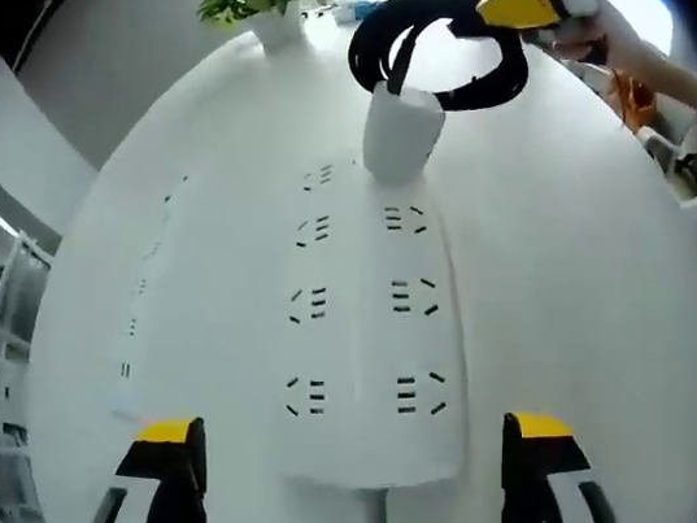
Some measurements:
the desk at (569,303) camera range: 13.0 centimetres.
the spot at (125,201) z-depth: 32.5 centimetres.
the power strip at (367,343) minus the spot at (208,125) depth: -23.4 centimetres.
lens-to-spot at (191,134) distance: 35.7 centimetres.
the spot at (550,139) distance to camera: 19.8 centimetres.
